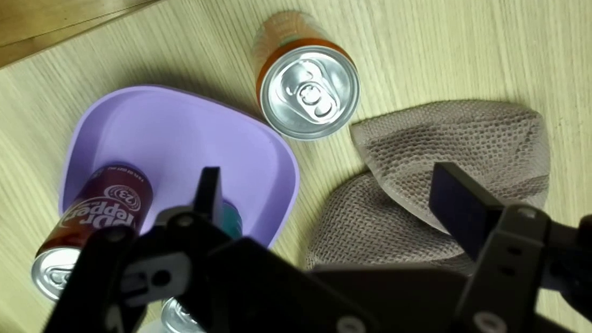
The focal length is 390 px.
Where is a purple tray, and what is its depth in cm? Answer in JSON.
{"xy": [153, 127], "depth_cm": 32.5}
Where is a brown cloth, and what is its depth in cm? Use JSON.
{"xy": [486, 135], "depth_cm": 31.4}
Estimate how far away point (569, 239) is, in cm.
10.7
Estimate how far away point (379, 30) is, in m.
0.298
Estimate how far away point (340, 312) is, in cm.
7.1
